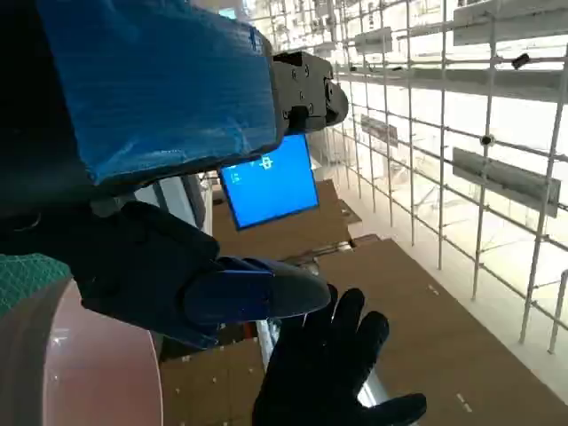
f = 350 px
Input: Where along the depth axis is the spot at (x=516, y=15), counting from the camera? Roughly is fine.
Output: 91 in
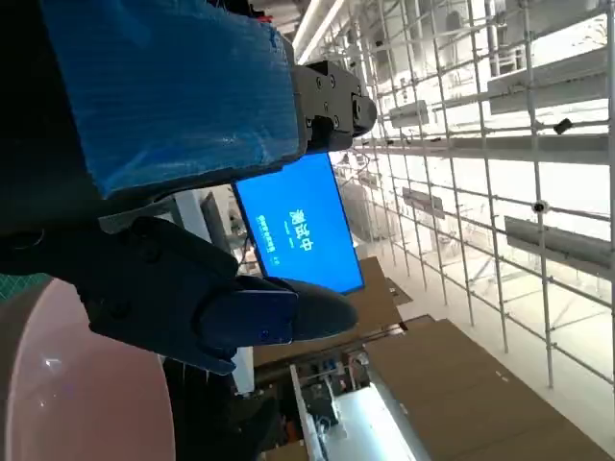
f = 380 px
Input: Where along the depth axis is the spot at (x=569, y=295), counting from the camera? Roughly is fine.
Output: 111 in
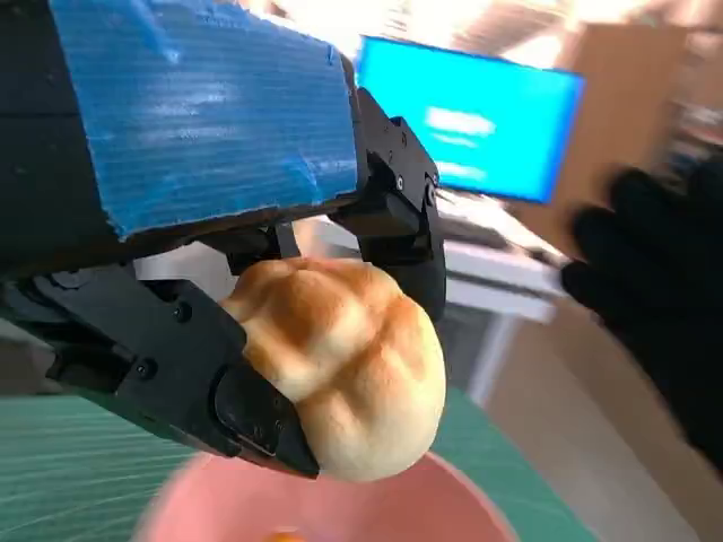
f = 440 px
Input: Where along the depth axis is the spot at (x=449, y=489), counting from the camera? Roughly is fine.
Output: 12 in
